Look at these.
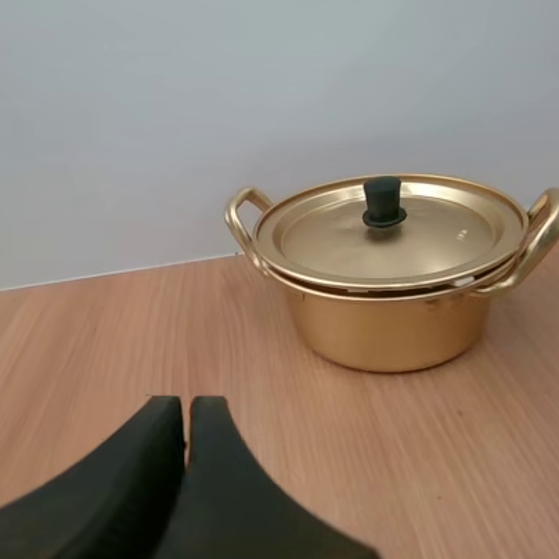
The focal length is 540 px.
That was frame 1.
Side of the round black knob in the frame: right.
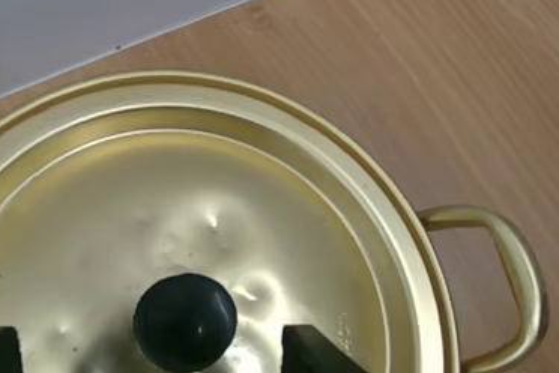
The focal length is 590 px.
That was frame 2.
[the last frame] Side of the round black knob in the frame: left.
